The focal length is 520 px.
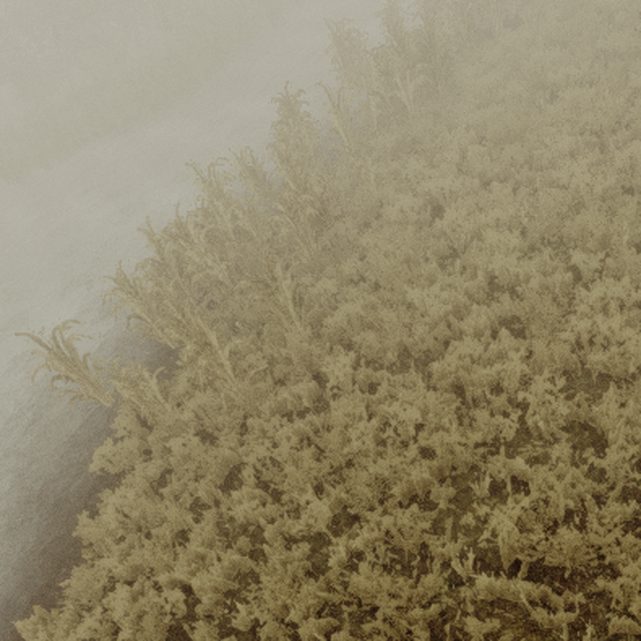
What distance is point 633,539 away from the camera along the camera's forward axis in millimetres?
4360

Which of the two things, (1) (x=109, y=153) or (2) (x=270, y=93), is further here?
(1) (x=109, y=153)

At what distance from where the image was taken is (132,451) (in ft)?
24.9

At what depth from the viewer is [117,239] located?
14.7 meters

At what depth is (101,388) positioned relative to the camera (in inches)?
346

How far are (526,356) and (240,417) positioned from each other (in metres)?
3.76

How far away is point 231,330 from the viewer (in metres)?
9.21

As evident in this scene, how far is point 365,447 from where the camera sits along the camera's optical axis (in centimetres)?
605

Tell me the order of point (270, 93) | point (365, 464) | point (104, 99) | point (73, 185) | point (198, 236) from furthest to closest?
point (104, 99) > point (73, 185) > point (270, 93) > point (198, 236) > point (365, 464)

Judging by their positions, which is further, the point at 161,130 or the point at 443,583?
the point at 161,130

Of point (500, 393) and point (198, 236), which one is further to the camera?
point (198, 236)

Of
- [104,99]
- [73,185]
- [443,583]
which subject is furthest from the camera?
[104,99]

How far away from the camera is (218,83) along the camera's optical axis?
22482 millimetres

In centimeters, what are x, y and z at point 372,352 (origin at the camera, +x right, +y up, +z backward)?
(70, -50, -743)

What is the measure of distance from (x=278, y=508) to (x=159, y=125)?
19.5 metres

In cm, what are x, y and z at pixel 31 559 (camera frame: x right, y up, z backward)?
(-426, -352, -693)

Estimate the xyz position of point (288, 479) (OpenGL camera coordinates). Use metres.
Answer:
(-0.39, -1.87, -5.88)

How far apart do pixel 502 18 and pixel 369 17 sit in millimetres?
8270

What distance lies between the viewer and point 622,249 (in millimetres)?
6722

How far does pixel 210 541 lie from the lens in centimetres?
599

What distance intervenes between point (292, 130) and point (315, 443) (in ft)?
25.4

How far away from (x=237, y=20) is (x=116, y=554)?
25045 millimetres

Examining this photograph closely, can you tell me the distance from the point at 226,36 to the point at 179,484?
71.7ft
